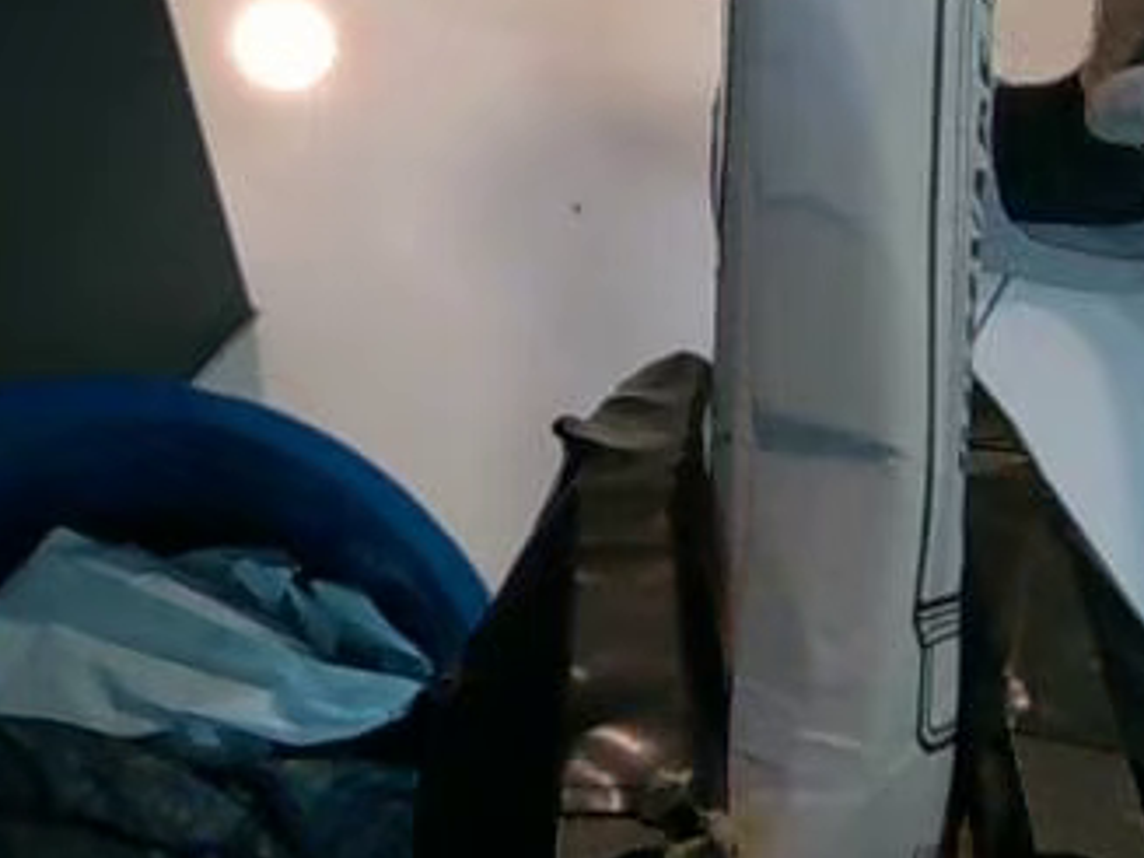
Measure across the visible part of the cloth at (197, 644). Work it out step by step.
Actual size ≈ 6.4 cm
Edge pixels: (183, 739), (211, 552)
Size in pixels = √((211 − 183)² + (739 − 552)²) = 189 px
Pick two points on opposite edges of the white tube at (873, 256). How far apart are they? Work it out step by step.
Actual size ≈ 1.1 cm
Edge pixels: (727, 249), (972, 261)
Size in pixels = √((972 − 727)² + (261 − 249)²) = 245 px
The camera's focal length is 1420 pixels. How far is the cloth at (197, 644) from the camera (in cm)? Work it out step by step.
Distance = focal length × actual size / size in pixels = 1420 × 6.4 / 189 = 48.1 cm
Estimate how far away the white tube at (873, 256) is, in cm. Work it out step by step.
Distance = focal length × actual size / size in pixels = 1420 × 1.1 / 245 = 6.4 cm
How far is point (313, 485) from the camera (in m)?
0.462
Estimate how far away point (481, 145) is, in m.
0.822
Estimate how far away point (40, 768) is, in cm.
45.6
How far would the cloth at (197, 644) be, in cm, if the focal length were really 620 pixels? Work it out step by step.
Distance = focal length × actual size / size in pixels = 620 × 6.4 / 189 = 21.0 cm
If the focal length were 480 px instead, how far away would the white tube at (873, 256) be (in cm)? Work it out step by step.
Distance = focal length × actual size / size in pixels = 480 × 1.1 / 245 = 2.2 cm
